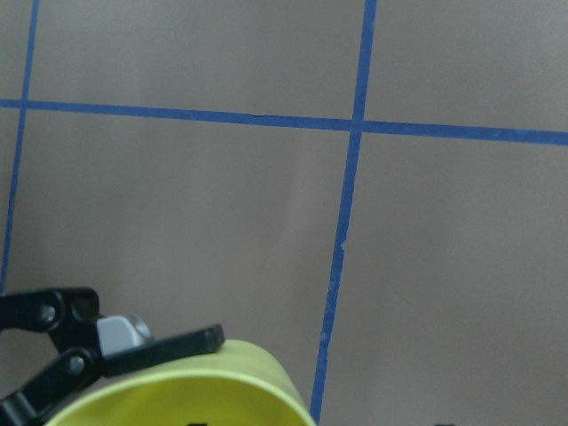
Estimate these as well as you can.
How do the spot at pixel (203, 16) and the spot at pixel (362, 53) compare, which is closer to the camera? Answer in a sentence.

Measured from the camera, the closer of the spot at pixel (203, 16) and the spot at pixel (362, 53) is the spot at pixel (362, 53).

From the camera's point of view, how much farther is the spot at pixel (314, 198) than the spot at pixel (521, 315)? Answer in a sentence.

The front-to-back separation from the spot at pixel (521, 315) back to the spot at pixel (314, 198) is 2.2 inches.

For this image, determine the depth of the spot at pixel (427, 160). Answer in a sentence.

From where the picture was taken, the spot at pixel (427, 160) is about 13.0 inches away.

